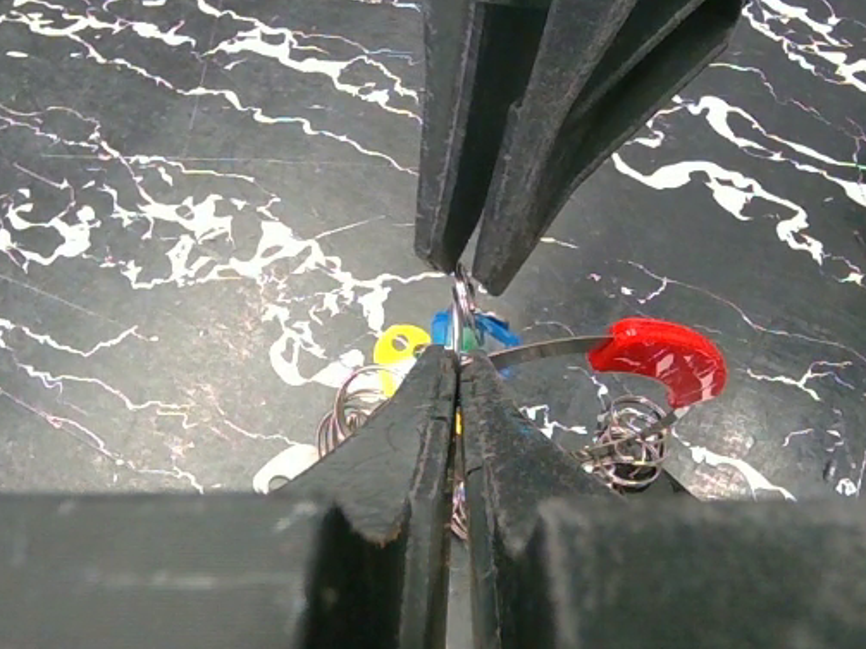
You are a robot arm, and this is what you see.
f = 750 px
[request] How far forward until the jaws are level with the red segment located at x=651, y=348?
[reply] 1.4 cm.
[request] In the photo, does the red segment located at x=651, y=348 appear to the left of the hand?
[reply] No.
